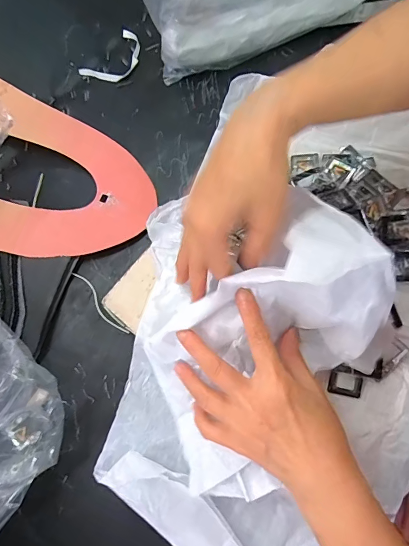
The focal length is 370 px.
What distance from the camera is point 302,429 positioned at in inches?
10.82

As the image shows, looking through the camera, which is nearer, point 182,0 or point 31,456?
point 31,456

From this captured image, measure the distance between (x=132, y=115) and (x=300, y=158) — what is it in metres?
0.214

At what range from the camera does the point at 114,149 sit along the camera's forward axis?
451 mm

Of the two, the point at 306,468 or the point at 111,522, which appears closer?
the point at 306,468

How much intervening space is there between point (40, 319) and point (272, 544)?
1.014ft

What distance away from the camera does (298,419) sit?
10.92 inches

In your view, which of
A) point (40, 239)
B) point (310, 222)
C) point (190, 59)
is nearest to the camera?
point (310, 222)

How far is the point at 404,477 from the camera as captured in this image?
0.319 metres

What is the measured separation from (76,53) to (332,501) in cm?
55.0

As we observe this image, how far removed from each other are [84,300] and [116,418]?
13.1cm

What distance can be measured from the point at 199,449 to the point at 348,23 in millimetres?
521

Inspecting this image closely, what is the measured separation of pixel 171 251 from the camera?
36.9cm

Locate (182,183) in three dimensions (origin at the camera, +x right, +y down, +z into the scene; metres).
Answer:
(-0.026, -0.106, 0.440)

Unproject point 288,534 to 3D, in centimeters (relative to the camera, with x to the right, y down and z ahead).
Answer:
(7.5, 23.4, 33.5)

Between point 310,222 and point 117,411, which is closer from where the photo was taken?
point 310,222

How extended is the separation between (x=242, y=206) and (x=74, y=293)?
0.806ft

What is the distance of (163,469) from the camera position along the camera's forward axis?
0.340 m

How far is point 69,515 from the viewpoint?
0.362 m

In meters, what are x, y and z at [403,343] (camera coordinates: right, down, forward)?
(0.183, 0.065, 0.344)

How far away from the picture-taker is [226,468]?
319mm

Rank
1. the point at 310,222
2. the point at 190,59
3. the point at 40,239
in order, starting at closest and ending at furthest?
the point at 310,222 → the point at 40,239 → the point at 190,59

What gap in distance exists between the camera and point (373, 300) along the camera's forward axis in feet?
0.864
